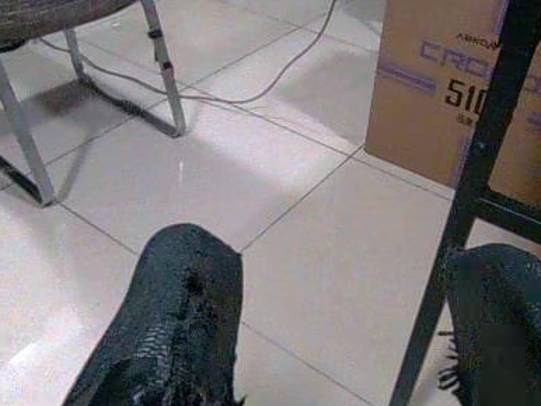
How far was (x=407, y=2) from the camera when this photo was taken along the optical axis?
1058 mm

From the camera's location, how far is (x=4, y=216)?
1208mm

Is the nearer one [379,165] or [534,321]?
[534,321]

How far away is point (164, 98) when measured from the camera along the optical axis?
4.971ft

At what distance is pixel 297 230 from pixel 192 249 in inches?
41.64

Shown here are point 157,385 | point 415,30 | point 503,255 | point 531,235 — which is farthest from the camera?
point 415,30

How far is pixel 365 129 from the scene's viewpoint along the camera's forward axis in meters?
1.383

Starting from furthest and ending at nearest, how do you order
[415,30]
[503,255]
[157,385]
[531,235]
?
[415,30] → [531,235] → [503,255] → [157,385]

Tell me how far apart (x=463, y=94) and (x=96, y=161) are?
81.0cm

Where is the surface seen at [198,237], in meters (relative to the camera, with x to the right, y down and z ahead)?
(-0.011, 0.005, 0.091)

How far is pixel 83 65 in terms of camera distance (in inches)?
64.92

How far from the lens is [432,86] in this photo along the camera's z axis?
1.116 metres

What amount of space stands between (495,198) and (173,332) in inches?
20.08

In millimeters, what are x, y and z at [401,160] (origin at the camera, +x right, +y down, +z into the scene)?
(291, -94, 1263)

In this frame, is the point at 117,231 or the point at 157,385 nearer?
the point at 157,385

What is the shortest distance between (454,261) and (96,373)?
0.211 feet

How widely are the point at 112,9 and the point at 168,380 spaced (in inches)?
45.81

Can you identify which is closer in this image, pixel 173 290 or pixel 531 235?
pixel 173 290

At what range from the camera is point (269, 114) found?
4.736 ft

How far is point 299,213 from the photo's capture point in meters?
1.174

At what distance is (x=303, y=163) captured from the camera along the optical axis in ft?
4.248

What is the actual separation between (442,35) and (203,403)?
1085 mm

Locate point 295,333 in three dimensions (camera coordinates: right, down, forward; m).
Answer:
(0.042, 0.219, 0.960)
